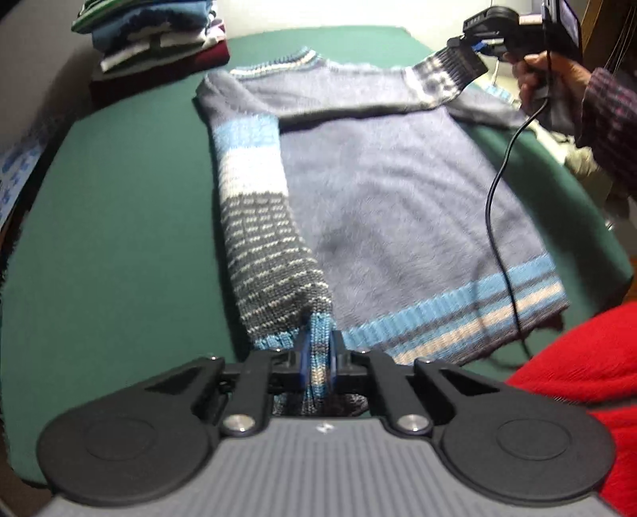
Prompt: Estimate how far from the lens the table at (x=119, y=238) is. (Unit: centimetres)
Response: Along the camera's viewing axis, the table at (x=119, y=238) is 24.0 centimeters out.

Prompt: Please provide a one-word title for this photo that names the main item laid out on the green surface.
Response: Sweater

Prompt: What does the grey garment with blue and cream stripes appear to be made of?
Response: It appears to be made of knitted yarn.

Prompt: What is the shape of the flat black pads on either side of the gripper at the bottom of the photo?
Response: Round, like discs.

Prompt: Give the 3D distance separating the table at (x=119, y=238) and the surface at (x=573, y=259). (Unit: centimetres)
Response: The distance from the table at (x=119, y=238) to the surface at (x=573, y=259) is 49.6 centimeters.

